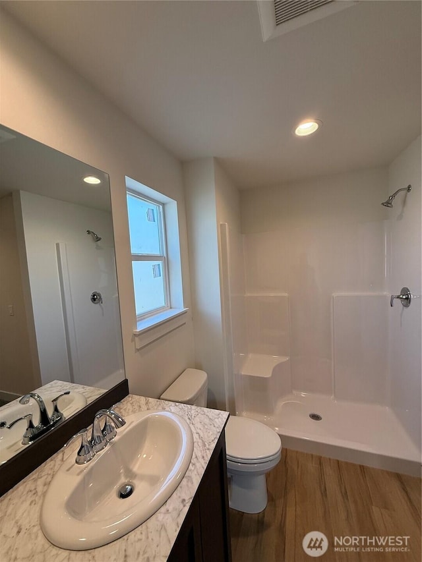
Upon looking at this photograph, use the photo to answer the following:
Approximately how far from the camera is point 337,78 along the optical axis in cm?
105

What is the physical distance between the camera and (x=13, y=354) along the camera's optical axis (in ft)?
2.52

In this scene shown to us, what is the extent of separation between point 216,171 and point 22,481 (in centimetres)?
193

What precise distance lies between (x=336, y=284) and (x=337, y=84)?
67.2 inches

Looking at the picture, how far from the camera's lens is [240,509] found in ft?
4.76

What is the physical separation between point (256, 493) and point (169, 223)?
74.7 inches

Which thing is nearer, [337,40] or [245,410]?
[337,40]

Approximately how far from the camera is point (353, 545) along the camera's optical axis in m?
1.25

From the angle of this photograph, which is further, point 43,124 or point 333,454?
point 333,454

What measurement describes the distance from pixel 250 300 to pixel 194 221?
3.84 ft

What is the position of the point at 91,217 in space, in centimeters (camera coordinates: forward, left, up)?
(106, 55, 29)

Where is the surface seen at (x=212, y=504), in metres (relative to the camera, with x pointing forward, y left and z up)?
(0.85, -0.01, -0.82)

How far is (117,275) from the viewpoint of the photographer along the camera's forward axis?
1179 mm

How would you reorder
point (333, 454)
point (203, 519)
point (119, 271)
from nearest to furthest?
point (203, 519)
point (119, 271)
point (333, 454)

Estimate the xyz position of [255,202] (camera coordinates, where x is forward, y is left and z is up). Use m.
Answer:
(2.53, -0.48, 0.85)

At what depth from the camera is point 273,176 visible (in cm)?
220

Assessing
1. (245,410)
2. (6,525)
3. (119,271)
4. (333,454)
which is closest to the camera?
(6,525)

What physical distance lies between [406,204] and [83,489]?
253 centimetres

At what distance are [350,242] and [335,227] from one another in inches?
7.9

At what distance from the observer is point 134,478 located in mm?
871

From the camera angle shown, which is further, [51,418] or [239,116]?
[239,116]

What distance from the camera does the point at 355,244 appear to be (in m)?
2.25

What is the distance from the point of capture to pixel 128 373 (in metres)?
1.23
